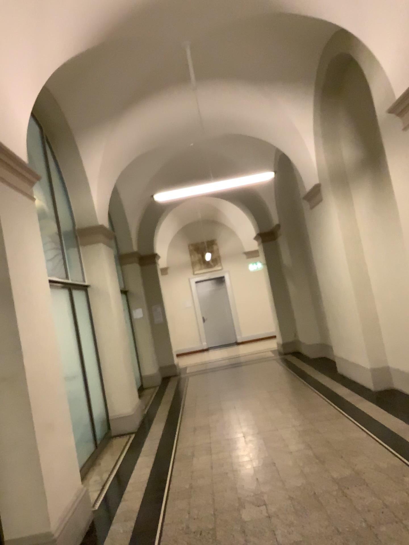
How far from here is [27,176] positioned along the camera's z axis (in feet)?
12.0

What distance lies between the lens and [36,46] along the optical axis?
3.82 meters

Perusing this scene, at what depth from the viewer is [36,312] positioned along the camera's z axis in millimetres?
3445

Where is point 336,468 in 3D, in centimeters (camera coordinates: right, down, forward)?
(113, 171, 387)

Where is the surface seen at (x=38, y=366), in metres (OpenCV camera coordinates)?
(-1.23, 0.74, 3.40)

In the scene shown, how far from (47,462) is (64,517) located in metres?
0.45

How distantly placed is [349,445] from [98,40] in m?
4.89

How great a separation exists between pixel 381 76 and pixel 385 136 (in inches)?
21.9

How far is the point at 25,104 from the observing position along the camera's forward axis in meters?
3.79

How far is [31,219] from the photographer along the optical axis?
357cm

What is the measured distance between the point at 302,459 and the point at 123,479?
1.76 m

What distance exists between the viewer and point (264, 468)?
4156mm

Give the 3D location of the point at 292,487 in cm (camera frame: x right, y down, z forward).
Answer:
(71, 178, 368)

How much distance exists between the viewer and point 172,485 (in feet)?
13.7

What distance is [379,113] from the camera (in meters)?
4.45

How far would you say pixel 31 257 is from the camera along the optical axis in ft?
11.3
